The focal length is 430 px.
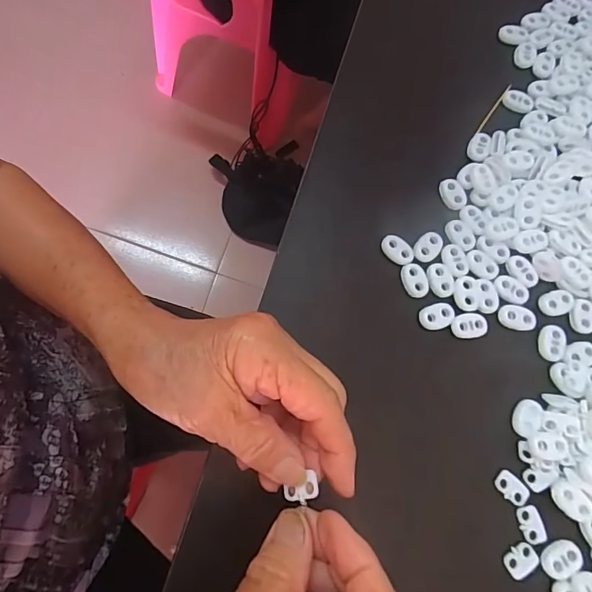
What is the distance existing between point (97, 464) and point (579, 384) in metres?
0.34

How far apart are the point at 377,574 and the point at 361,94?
0.72m

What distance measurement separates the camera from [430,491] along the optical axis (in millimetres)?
306

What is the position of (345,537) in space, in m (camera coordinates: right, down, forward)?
(0.017, 0.097, 0.200)

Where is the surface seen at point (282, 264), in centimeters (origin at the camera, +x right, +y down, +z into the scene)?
(-1.3, -2.6, 31.3)

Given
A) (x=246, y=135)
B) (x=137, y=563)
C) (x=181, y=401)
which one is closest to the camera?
(x=181, y=401)

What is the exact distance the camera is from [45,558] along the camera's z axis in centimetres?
29.5

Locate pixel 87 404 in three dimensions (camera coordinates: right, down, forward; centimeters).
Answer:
(-16.9, 8.4, 33.5)

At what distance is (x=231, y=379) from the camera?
19.6cm

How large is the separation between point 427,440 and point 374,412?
35 mm

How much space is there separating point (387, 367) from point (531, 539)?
116 millimetres

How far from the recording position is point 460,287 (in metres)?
0.31

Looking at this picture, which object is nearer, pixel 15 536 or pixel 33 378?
pixel 15 536

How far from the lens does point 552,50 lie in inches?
13.97

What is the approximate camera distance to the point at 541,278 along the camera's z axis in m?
0.32

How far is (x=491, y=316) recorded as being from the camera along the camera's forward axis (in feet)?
1.01

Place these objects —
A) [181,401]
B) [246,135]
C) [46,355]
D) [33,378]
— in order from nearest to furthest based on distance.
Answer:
[181,401] → [33,378] → [46,355] → [246,135]

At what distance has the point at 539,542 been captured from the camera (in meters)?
0.29

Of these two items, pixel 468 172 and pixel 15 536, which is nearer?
pixel 15 536

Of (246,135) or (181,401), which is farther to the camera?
(246,135)

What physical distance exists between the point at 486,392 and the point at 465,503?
6.7 centimetres

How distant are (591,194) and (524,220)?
0.177 feet

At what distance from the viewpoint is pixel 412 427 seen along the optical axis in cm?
31.2
